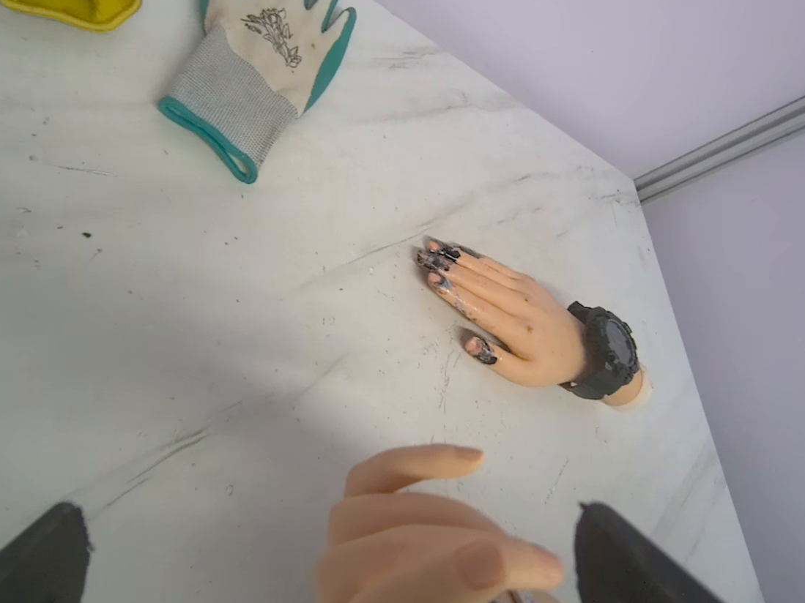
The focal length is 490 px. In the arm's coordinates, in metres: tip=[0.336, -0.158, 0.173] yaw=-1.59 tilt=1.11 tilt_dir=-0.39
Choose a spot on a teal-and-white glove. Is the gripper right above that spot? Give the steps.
Teal-and-white glove: at (266, 59)
Spot straight below the gripper: (112, 545)
Offset right in the picture ≈ 0.037 m
Offset up in the picture ≈ 0.275 m
Picture right, in the arm's axes = (cos(yaw), sin(yaw)) = (cos(-1.59), sin(-1.59)) = (-0.019, -1.000)
Picture up, in the arm's axes = (-sin(yaw), cos(yaw)) = (1.000, -0.019)
Move = offset right × picture right + offset up × picture up = 0.037 × (-0.019, -1.000) + 0.275 × (1.000, -0.019) = (0.274, -0.042) m
New position = tip + move = (0.336, -0.158) + (0.274, -0.042) = (0.610, -0.200) m
Distance to move = √(0.274² + (-0.042)²) = 0.277 m
Lined up (within 0.02 m)? 0.277 ≥ 0.02, so no
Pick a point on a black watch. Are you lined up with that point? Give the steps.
Black watch: at (613, 361)
Spot straight below the gripper: (112, 545)
Offset right in the picture ≈ 0.338 m
Offset up in the picture ≈ 0.121 m
Picture right, in the arm's axes = (cos(yaw), sin(yaw)) = (cos(-1.59), sin(-1.59)) = (-0.019, -1.000)
Picture up, in the arm's axes = (-sin(yaw), cos(yaw)) = (1.000, -0.019)
Move = offset right × picture right + offset up × picture up = 0.338 × (-0.019, -1.000) + 0.121 × (1.000, -0.019) = (0.115, -0.340) m
New position = tip + move = (0.336, -0.158) + (0.115, -0.340) = (0.451, -0.498) m
Distance to move = √(0.115² + (-0.340)²) = 0.359 m
Lined up (within 0.02 m)? 0.359 ≥ 0.02, so no
